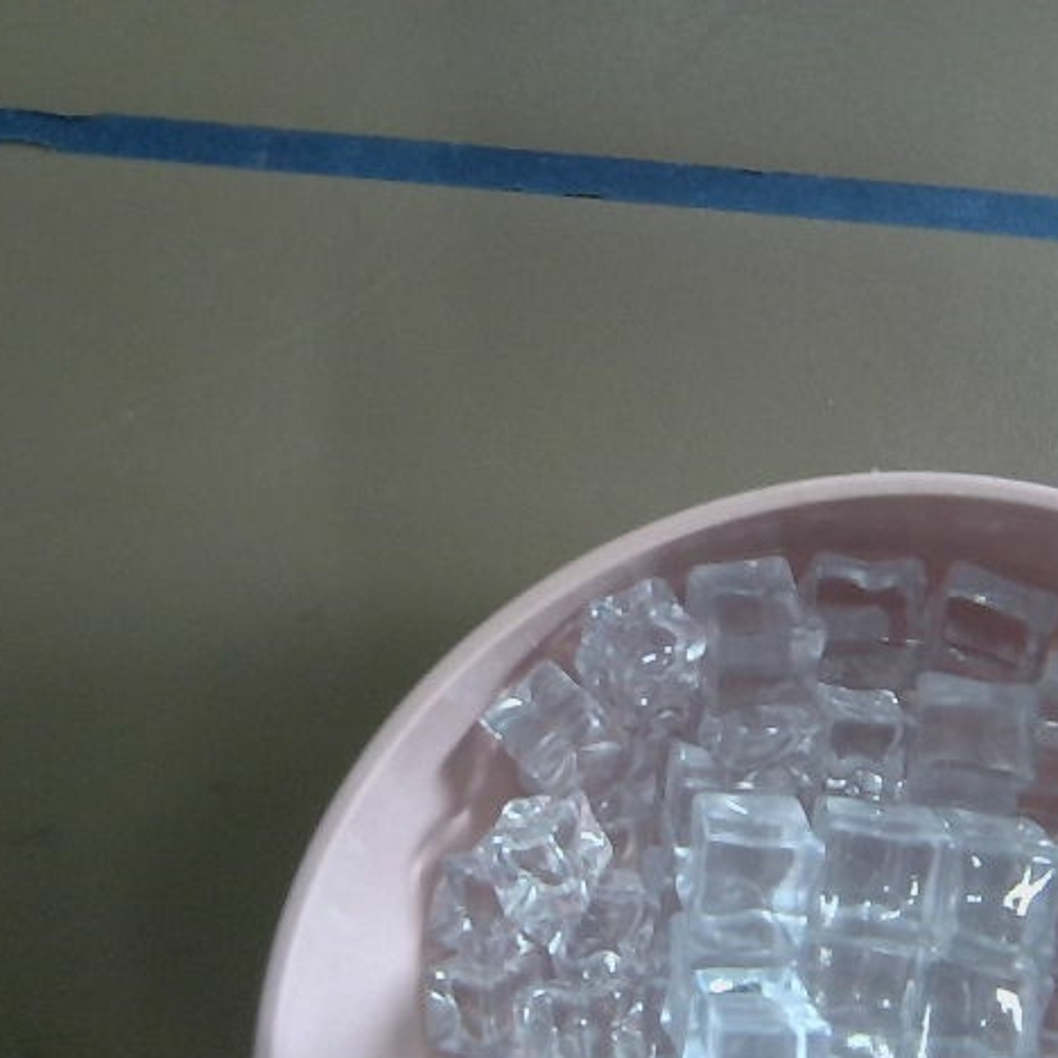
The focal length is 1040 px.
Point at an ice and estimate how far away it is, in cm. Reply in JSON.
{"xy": [993, 622], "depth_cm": 21.1}
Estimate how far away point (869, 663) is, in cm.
21.0
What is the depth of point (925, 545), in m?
0.20
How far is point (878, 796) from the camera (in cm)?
20.7
